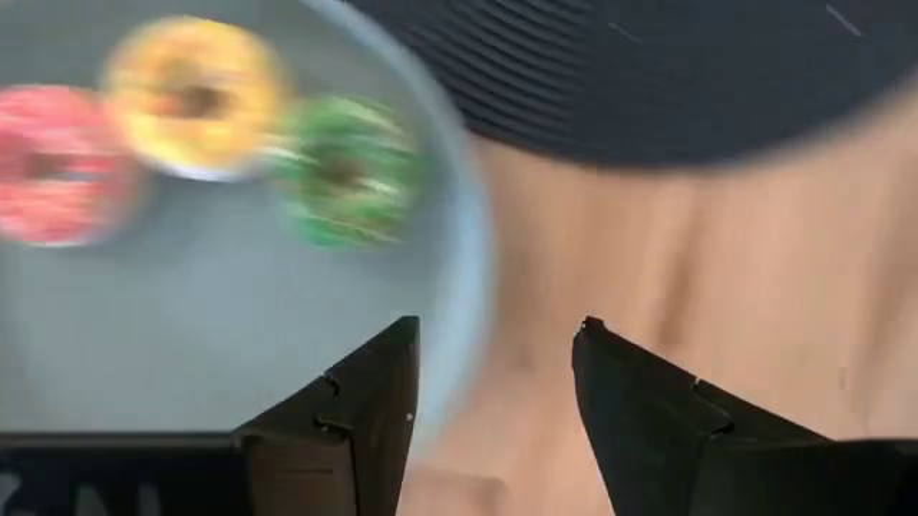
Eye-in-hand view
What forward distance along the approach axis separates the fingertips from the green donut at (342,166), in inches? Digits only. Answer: 2.3
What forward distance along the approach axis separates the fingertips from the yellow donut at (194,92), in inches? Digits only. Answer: 2.3
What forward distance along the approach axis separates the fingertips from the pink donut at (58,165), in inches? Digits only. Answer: 1.8
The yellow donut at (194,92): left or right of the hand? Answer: left
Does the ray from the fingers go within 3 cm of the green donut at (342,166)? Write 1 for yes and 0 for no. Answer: 0
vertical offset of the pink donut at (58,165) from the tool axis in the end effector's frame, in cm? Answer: up by 3.5
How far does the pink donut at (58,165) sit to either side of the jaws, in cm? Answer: left by 13.5
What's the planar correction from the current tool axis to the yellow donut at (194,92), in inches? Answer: left by 3.7; up by 2.2
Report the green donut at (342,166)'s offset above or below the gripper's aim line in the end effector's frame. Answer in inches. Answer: up by 1.3
